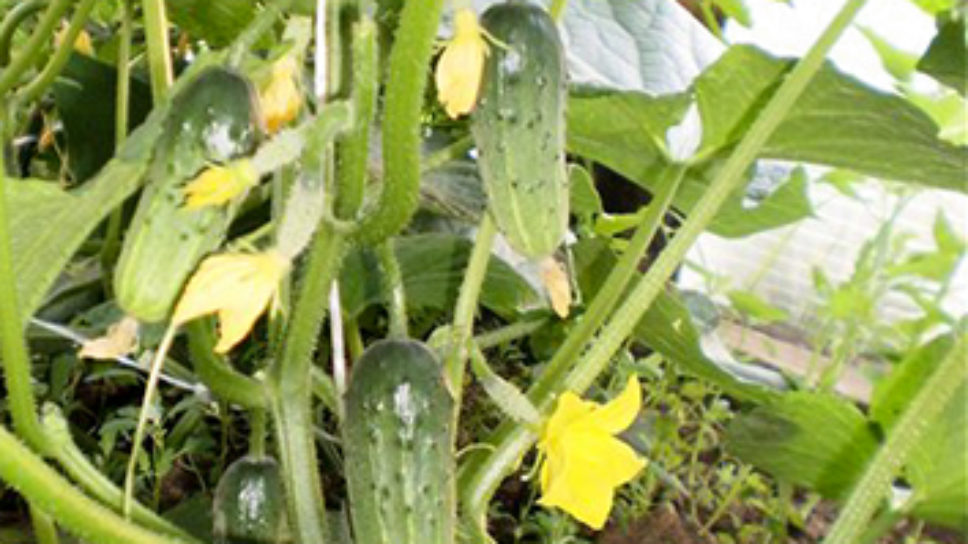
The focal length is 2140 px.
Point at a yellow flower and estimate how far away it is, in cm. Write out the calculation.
Position in the image: (589, 455)
Endpoints: (570, 512), (630, 378)
Span in the image = √((630 − 570)² + (512 − 378)²) = 147 px
Physical span ≈ 5.2 cm
Depth = focal length × physical span / span in the image = 2140 × 5.2 / 147 = 75.7 cm
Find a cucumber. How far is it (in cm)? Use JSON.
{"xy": [403, 479], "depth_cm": 70.3}
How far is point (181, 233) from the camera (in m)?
0.68
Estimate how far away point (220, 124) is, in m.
0.68
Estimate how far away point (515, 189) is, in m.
0.70
